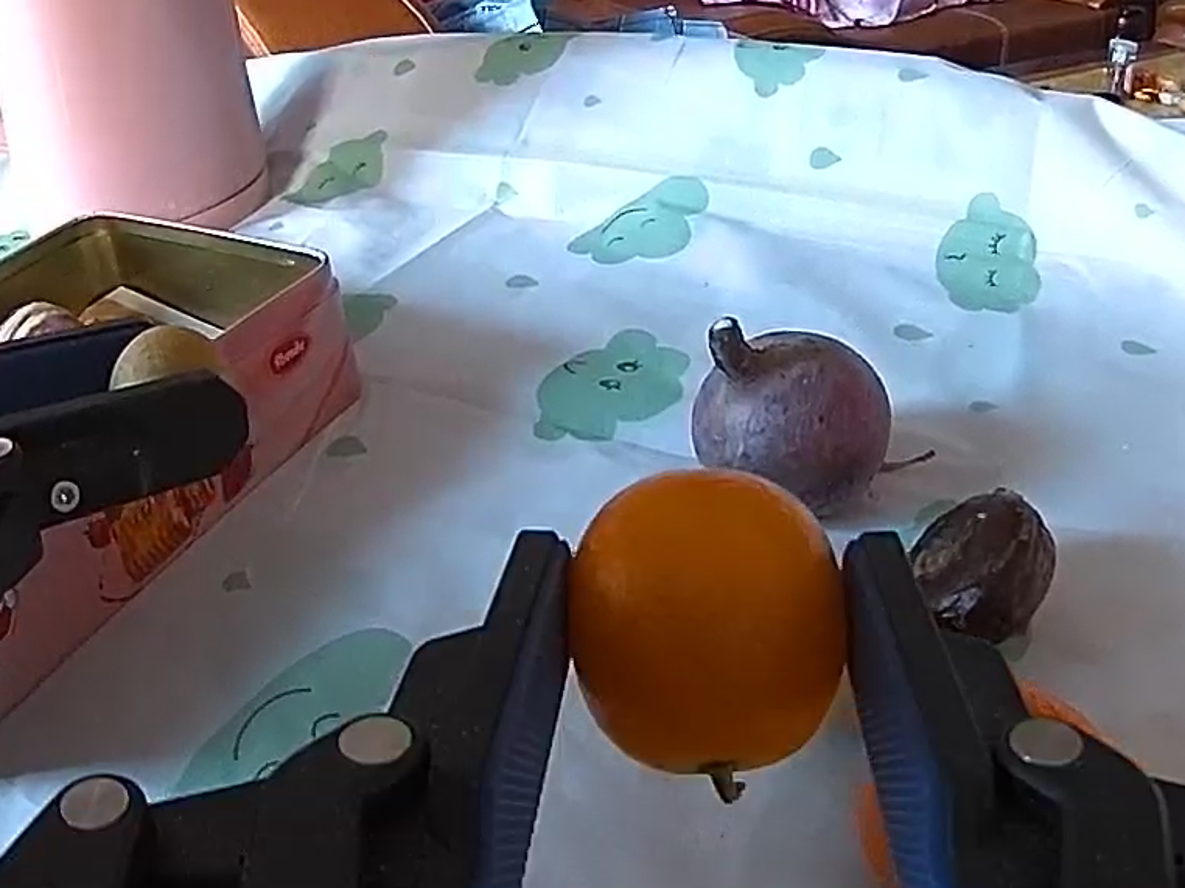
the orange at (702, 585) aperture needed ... 1.4 inches
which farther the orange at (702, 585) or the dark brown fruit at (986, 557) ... the dark brown fruit
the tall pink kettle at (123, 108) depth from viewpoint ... 14.9 inches
